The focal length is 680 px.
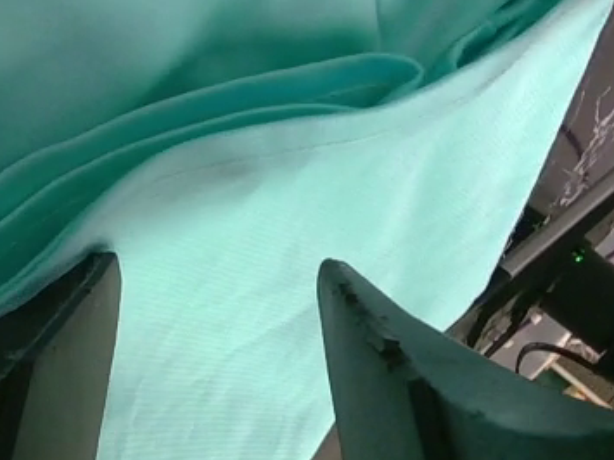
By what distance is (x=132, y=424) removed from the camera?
6.92 inches

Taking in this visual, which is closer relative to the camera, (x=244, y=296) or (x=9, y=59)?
(x=9, y=59)

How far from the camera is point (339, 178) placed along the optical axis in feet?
0.622

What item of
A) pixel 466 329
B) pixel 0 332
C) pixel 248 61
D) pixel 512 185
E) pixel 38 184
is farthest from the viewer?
pixel 466 329

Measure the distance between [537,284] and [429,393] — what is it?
1.603ft

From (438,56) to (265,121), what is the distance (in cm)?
5.8

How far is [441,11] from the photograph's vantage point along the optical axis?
0.174 meters

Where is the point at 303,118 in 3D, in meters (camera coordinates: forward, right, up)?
(0.149, -0.001, 0.025)

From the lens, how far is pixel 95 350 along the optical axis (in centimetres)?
11.9

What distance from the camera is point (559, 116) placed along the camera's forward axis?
25.6 centimetres

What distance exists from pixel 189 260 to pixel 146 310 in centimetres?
1.6

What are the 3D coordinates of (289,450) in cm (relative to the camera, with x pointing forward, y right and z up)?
(24.2, -0.7, -7.7)

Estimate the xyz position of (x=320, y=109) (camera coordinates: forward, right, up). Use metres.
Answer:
(0.153, 0.003, 0.027)

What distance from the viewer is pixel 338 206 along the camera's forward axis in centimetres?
19.9

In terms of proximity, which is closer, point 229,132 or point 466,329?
point 229,132

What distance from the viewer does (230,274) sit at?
18.2 cm

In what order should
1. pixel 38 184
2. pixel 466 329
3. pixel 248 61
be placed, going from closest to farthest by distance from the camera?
pixel 38 184 → pixel 248 61 → pixel 466 329

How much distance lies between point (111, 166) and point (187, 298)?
2.20 inches

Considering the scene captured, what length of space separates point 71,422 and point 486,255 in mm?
216

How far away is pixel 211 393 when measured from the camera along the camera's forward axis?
0.203 meters

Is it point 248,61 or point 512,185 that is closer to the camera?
point 248,61

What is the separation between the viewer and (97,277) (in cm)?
12.3

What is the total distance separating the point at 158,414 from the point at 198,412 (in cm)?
1.7
